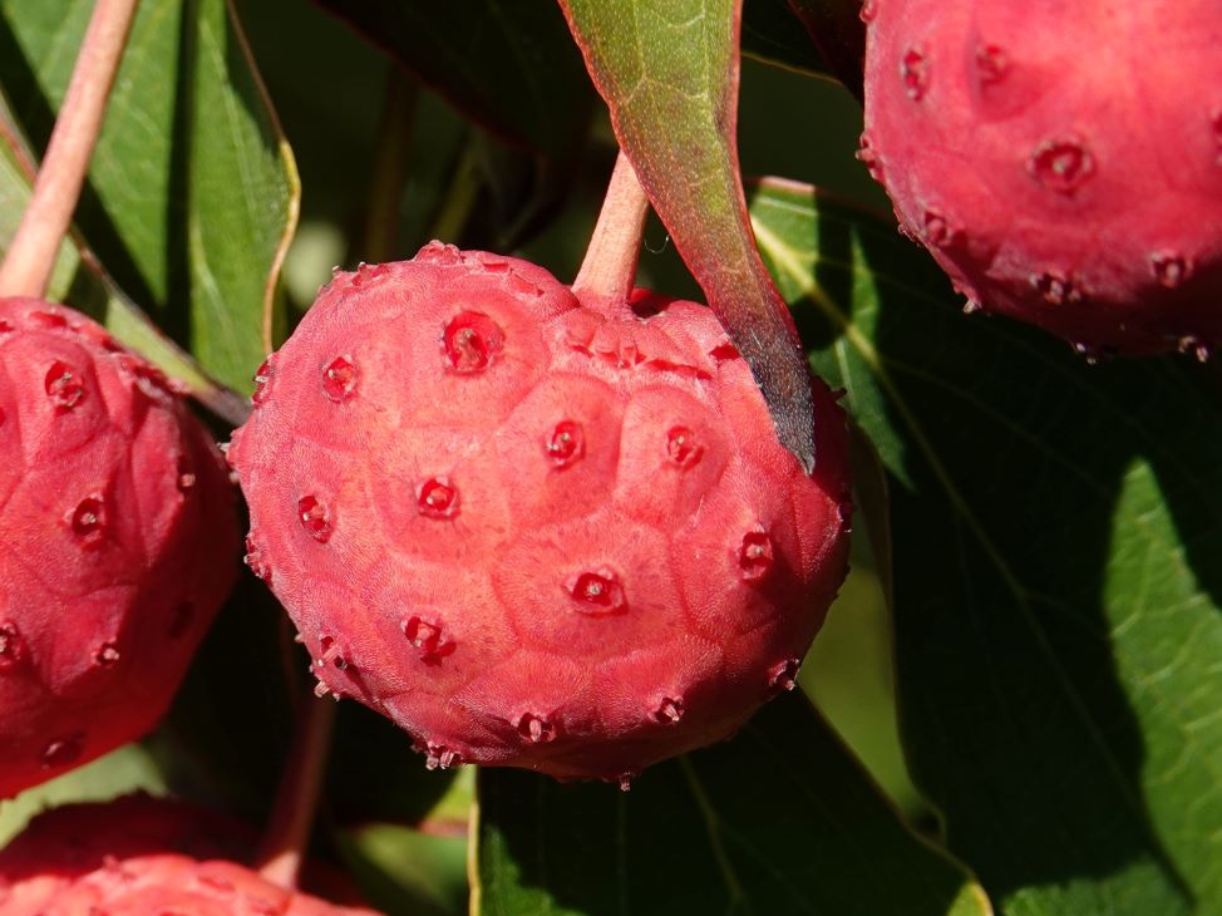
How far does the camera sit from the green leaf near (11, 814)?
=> Roughly 15.6 cm from the viewpoint.
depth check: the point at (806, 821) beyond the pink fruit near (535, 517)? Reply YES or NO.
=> YES
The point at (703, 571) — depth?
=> Maybe 11.9 cm.
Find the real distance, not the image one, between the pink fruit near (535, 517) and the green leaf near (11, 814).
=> Best guess: 4.5 cm.
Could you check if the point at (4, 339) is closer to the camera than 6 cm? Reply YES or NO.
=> NO
